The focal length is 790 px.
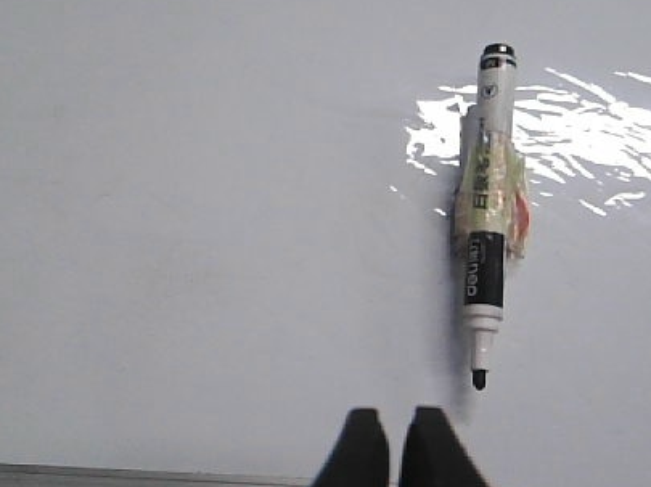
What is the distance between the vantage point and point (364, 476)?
91 millimetres

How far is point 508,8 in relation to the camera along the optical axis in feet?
1.18

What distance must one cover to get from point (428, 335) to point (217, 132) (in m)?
0.12

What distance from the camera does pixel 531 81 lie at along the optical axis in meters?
0.35

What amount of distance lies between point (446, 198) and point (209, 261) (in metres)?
0.10

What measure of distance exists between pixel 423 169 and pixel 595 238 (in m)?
0.08

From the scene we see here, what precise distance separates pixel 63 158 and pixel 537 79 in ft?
0.67

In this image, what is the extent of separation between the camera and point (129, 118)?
0.34 metres

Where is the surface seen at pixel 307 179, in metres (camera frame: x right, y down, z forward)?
(-0.007, -0.027, 0.331)

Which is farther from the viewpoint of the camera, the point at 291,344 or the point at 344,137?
the point at 344,137

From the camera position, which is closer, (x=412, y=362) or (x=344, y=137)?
(x=412, y=362)

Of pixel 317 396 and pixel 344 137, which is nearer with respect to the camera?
pixel 317 396

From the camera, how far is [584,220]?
324 millimetres

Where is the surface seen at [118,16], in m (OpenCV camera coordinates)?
(-0.089, -0.098, 0.355)

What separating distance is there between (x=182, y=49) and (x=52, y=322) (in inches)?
5.00

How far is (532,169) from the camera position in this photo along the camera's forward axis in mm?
332

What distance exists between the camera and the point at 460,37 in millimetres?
354

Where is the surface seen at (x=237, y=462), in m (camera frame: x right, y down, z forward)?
(-0.032, 0.080, 0.294)

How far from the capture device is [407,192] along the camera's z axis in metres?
0.33

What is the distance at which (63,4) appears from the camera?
0.36 meters

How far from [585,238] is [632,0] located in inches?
4.85
